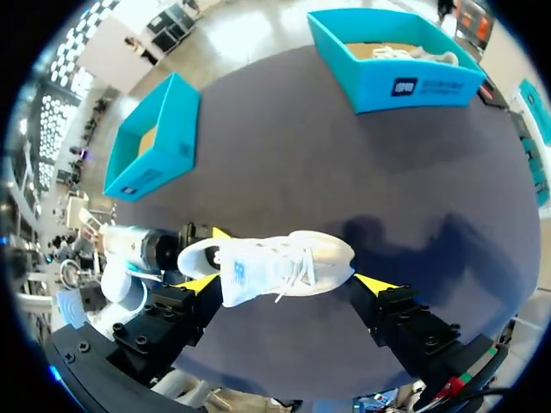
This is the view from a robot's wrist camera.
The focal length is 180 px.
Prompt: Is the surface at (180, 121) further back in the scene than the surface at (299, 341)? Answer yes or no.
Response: Yes

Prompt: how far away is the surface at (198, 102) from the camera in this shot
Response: 45.8 cm

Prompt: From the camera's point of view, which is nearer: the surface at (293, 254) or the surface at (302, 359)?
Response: The surface at (293, 254)

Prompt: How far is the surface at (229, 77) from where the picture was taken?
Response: 44.6 cm

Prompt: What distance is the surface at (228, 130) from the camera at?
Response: 40.3 cm

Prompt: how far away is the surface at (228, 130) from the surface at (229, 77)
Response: 23.7 cm

